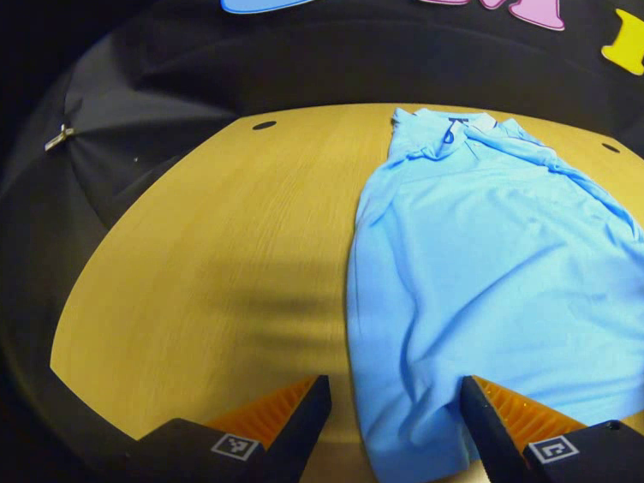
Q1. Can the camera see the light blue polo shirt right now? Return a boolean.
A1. True

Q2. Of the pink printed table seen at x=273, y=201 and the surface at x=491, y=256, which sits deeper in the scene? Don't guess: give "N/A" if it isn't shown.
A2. N/A

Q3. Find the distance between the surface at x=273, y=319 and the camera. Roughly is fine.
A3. 18 cm

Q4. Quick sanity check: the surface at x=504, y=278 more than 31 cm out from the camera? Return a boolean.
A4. False

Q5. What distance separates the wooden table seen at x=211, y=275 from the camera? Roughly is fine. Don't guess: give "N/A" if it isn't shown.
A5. 22 cm

